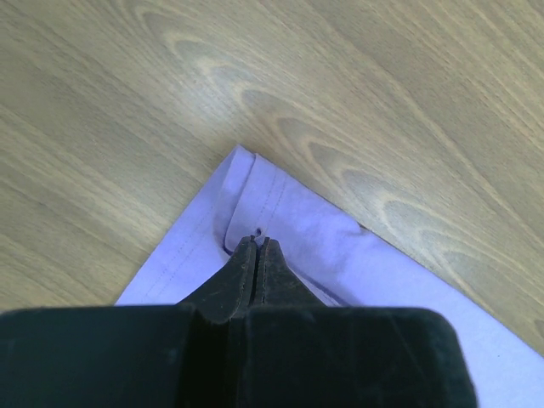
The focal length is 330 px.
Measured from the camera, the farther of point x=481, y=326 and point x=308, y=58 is point x=481, y=326.
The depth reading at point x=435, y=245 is 8.8 inches.
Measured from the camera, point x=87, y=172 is 7.7 inches away.
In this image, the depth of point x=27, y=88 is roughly 7.2 inches.
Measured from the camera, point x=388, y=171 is 8.3 inches away.
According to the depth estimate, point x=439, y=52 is 7.8 inches from the camera.
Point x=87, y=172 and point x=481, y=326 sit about 11.2 inches from each other.
